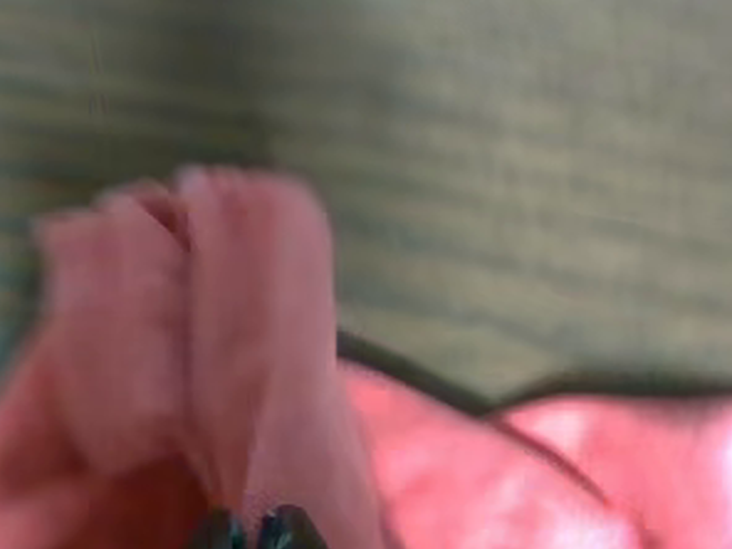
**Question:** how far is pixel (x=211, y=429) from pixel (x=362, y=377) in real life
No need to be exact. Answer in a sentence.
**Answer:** I'd say 4 cm.

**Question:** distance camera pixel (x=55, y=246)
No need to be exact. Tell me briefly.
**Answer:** About 17 cm from the camera.

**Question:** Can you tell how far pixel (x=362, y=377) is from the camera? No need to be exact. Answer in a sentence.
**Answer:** Pixel (x=362, y=377) sits about 19 cm away.

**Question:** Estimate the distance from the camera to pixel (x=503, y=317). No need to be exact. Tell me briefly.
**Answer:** Somewhere near 21 cm.

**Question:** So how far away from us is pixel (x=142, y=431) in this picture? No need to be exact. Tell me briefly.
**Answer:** Around 17 cm.

